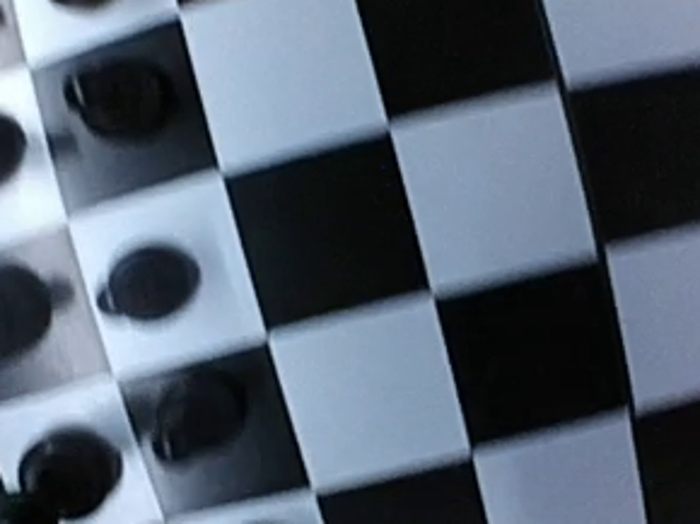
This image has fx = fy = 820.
I'd like the distance from the camera to the point at (223, 204). Reply in plain English.
Maybe 14.9 centimeters.
What's the distance from my viewpoint to the point at (281, 293)? Reply in plain English.
About 15.0 centimeters.
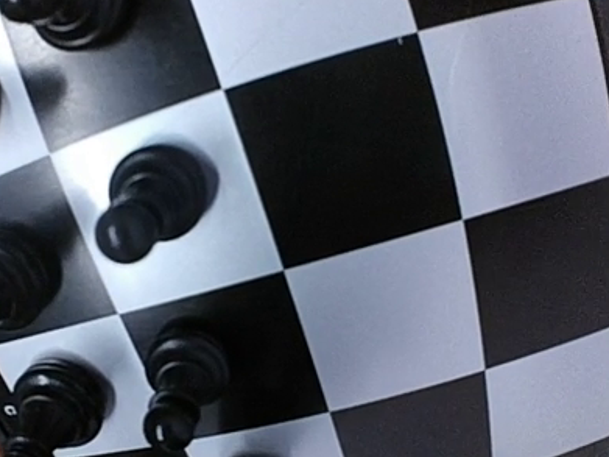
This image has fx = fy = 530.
I'd like the distance from the camera to the point at (100, 353). Reply in plain English.
Maybe 9.3 centimeters.
What's the distance from my viewpoint to the point at (335, 357)? Reply in plain English.
About 9.4 centimeters.
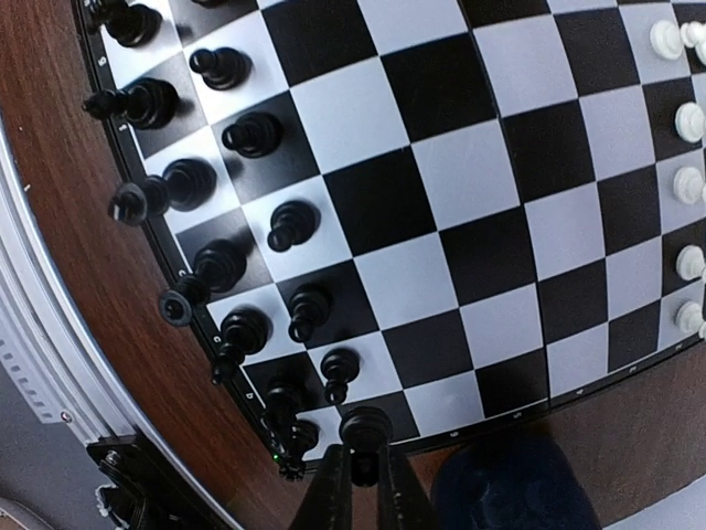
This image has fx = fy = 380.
I'd like the distance from the camera to the point at (654, 77). Reply in plain English.
Maybe 10.1 centimeters.
What's the distance from my viewpoint to the point at (168, 258)? Reply in plain English.
About 13.7 centimeters.
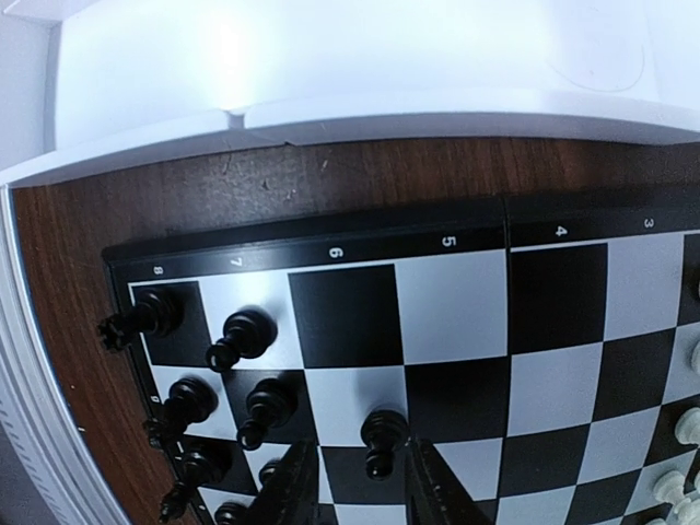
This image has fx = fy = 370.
I'd like the distance from the camera to the point at (426, 251). Reply in plain English.
Maybe 10.1 centimeters.
What's the distance from my viewpoint to the point at (208, 163)? Reply in plain English.
About 12.2 centimeters.
